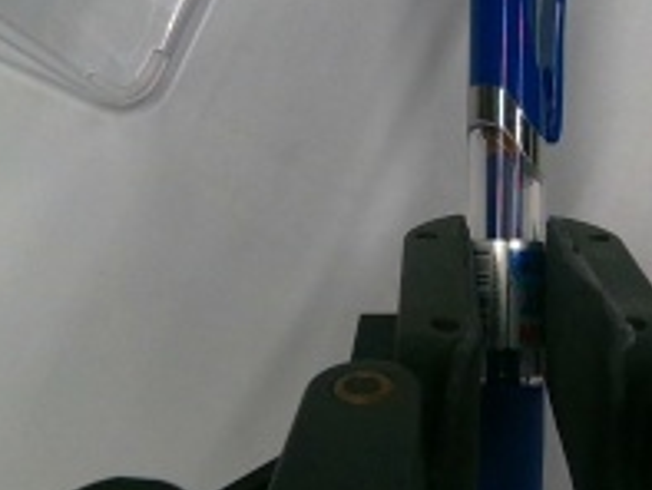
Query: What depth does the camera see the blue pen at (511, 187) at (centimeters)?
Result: ~9.5 cm
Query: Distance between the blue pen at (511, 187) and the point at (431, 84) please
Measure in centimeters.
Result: ~4.3 cm
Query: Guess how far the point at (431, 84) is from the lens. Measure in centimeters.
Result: ~13.2 cm
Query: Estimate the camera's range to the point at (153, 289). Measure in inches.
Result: ~5.4 in
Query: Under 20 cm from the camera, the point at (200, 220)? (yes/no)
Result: yes
